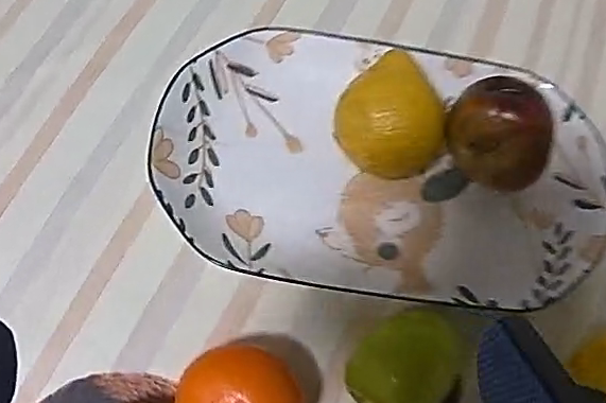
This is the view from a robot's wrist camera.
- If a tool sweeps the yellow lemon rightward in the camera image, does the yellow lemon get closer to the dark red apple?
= yes
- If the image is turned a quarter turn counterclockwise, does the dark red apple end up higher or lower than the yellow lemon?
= higher
